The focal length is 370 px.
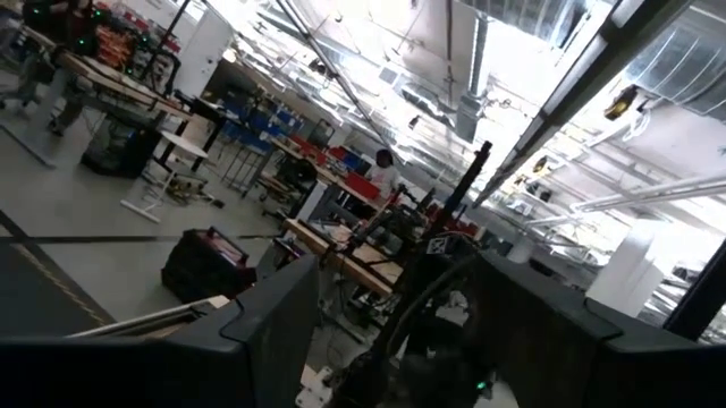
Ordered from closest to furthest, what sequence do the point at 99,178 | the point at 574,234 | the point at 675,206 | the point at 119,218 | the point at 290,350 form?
the point at 290,350 < the point at 119,218 < the point at 99,178 < the point at 675,206 < the point at 574,234

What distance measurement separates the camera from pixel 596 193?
4.801m

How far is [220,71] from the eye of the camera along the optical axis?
4.863 meters

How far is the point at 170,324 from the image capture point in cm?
73.6

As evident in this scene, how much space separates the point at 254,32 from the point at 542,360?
6.169 m

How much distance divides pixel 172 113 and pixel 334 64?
2.689 meters

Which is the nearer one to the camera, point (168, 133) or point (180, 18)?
point (168, 133)

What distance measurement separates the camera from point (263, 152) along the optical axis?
5.783 metres

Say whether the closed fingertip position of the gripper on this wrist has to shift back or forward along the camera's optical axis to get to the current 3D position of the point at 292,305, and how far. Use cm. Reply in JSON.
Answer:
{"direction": "back", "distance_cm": 3.5}

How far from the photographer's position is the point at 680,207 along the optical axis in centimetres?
380.2

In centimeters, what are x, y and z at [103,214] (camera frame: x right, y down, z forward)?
(-207.7, 6.1, 289.2)

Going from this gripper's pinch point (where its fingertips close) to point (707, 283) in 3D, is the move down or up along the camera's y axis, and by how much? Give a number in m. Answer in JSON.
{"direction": "down", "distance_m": 0.099}

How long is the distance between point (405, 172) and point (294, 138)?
1.790m

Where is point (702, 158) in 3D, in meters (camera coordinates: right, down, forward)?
(2.810, -0.408, 3.025)

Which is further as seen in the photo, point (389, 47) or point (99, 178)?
point (389, 47)

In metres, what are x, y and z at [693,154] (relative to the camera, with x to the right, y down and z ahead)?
(2.759, -0.440, 3.050)

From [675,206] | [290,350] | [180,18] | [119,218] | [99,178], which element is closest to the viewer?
[290,350]

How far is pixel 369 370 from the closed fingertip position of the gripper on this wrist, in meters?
0.649

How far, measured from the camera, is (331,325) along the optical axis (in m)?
3.234

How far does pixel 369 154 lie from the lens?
573.3 centimetres

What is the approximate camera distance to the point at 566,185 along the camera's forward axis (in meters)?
5.065

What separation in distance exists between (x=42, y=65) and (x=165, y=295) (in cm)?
279.8

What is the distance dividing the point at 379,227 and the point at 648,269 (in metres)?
3.531

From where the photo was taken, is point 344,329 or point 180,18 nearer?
point 344,329

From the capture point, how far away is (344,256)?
7.803 ft

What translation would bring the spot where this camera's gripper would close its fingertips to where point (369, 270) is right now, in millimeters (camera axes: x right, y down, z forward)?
(16, 386, 2248)

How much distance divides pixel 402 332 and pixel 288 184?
5.238 meters
